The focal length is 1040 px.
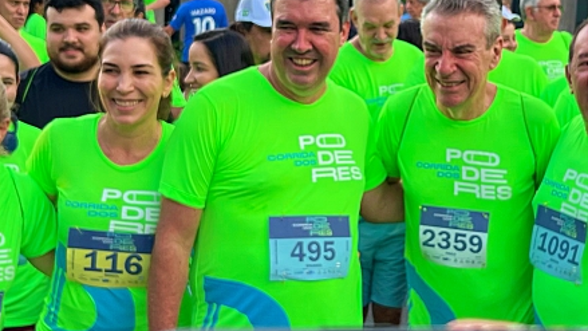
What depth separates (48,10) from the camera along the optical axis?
5010 millimetres

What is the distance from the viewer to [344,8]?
145 inches

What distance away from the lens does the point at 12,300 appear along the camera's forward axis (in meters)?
4.09

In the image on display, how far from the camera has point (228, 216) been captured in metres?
3.38

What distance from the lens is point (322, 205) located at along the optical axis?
11.2 ft

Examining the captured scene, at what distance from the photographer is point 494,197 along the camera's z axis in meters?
3.50

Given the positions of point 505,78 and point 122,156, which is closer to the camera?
point 122,156

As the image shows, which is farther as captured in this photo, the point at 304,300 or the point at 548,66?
the point at 548,66

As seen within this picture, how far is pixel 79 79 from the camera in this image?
512 cm

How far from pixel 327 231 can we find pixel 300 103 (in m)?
0.43

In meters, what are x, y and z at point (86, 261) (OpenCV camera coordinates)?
(-0.70, 0.33, 3.59)

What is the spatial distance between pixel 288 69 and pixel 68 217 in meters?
0.91

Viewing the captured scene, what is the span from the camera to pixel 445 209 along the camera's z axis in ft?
11.8

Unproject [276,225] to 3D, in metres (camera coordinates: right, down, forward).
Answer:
(-0.05, 0.19, 3.36)

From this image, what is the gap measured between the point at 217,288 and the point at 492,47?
1291mm

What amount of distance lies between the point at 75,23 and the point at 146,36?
1297mm

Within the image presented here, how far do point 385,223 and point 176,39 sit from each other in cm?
1302

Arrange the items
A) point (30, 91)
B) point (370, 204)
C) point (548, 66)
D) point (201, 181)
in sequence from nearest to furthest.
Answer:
point (201, 181), point (370, 204), point (30, 91), point (548, 66)

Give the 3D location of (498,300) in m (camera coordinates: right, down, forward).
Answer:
(0.70, 0.46, 3.49)

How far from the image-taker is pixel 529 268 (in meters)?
3.53

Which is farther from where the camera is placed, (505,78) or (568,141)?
(505,78)

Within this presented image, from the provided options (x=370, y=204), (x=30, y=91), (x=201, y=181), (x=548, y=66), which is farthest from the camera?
(x=548, y=66)

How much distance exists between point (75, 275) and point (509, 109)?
5.25 feet
